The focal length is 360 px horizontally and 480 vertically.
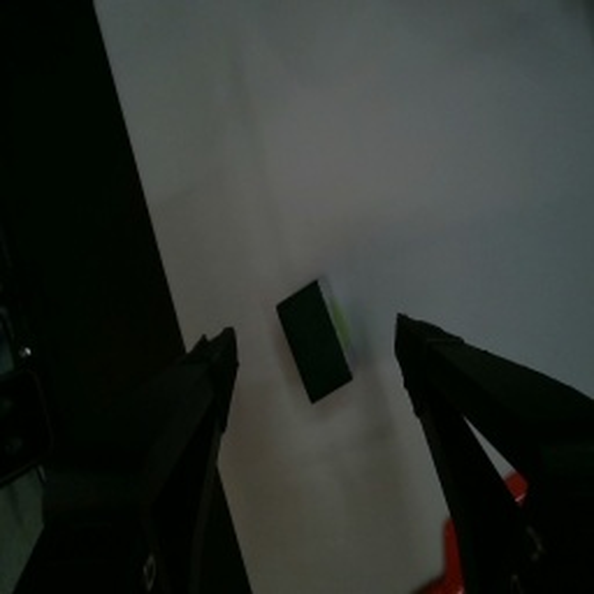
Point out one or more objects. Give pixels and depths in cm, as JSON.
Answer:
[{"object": "sushi roll", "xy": [309, 342], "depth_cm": 17.5}]

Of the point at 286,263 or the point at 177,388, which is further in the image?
the point at 286,263

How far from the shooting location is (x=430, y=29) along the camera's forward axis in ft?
0.576

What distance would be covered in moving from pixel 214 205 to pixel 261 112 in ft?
0.146

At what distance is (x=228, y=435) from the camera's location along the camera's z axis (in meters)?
0.205

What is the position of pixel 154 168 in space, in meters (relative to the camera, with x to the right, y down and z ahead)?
(-0.082, -0.055, 0.203)

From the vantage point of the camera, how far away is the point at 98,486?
69mm

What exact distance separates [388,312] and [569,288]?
85 mm

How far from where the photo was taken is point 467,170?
0.176m

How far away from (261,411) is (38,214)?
163mm

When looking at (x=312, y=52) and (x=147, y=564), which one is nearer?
(x=147, y=564)

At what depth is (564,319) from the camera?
0.173 m

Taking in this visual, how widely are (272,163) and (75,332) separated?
143 mm

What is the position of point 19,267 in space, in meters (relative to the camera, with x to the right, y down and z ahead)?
(-0.175, -0.014, 0.224)

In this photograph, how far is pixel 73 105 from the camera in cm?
21.0

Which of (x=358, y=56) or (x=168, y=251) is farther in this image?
(x=168, y=251)

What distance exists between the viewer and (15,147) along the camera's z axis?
0.219m

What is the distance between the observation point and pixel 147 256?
207 millimetres
